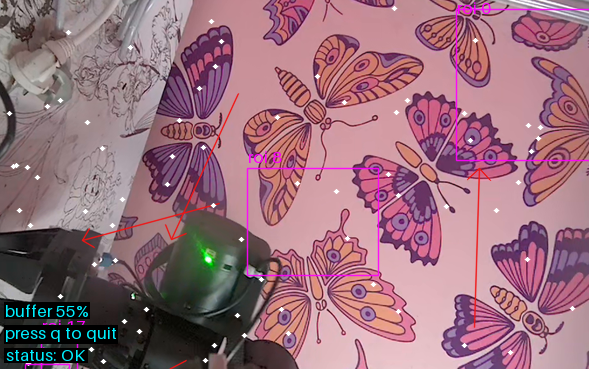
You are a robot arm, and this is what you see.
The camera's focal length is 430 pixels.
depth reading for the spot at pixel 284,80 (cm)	68.6
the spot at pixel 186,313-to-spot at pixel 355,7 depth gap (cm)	40.2
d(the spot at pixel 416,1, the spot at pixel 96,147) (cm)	52.8
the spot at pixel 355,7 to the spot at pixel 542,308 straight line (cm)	48.8
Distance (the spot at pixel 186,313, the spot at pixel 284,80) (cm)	46.6
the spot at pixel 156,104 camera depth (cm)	62.7
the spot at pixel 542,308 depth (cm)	68.3
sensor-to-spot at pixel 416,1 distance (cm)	69.3
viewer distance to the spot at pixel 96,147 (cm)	47.6
